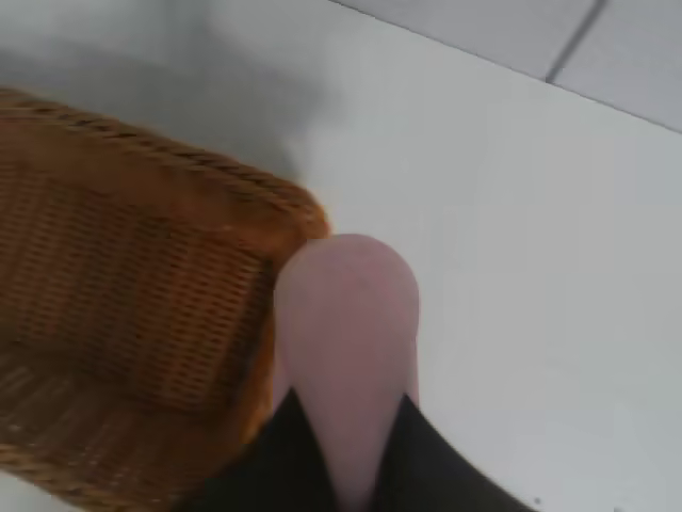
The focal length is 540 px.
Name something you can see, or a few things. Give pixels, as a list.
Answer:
- peach [346, 330]

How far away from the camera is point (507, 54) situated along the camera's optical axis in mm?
335

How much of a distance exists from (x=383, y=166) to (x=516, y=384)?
0.149 metres

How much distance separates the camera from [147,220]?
1.071ft

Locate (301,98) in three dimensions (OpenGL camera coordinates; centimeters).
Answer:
(-2.6, 8.9, -33.3)

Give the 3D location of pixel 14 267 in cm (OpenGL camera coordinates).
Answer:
(-19.2, -1.3, -32.1)

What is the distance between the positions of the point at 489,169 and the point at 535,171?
0.029m

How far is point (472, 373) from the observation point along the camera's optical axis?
31.7cm

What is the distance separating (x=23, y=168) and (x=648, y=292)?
37.3 cm

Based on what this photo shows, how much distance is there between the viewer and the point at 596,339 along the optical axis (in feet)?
1.052

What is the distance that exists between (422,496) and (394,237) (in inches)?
10.27

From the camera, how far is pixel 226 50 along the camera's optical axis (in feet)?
1.103

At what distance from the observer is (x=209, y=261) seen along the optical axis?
0.324 m

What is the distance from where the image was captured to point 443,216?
327mm

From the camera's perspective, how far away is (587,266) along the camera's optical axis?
0.326 m
